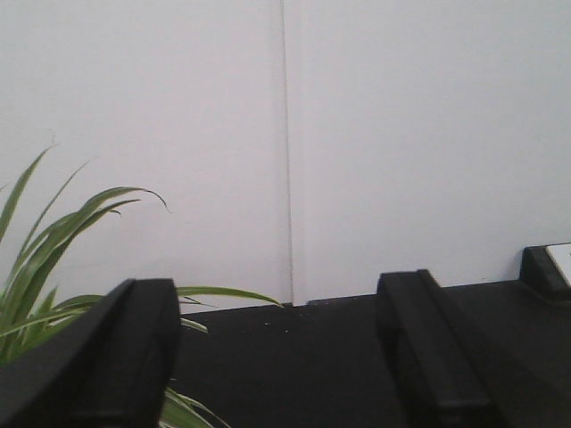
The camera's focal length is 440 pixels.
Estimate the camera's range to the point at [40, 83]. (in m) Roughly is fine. 0.65 m or so.
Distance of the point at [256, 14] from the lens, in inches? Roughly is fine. Maybe 26 in.
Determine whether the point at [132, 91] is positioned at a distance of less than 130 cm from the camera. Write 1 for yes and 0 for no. 1
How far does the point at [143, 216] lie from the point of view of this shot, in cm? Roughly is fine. It's roughly 73 cm from the lens.
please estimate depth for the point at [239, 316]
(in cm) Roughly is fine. I'd say 78 cm.
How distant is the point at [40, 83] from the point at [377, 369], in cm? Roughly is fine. About 64 cm.
